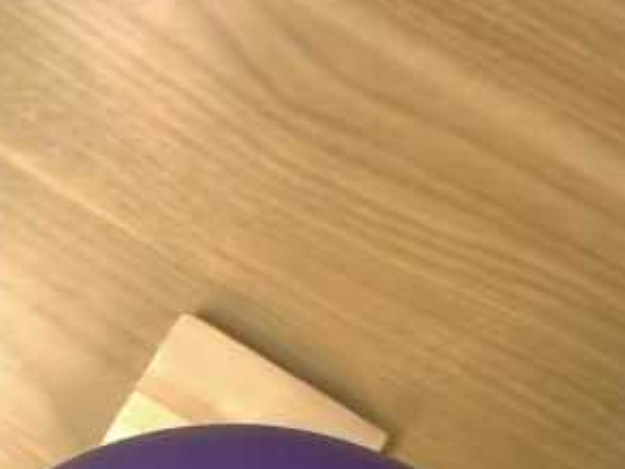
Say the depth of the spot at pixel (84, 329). 30.1 centimeters
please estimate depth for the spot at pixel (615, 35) 33.4 centimeters
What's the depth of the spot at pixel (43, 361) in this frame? 29.8 centimeters
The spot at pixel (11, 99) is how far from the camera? 31.2 centimeters
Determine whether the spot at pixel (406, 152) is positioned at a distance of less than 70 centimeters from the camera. yes
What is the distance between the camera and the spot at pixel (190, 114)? 31.6 centimeters
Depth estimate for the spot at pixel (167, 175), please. 31.2 centimeters
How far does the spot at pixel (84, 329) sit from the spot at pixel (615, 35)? 22.7 centimeters
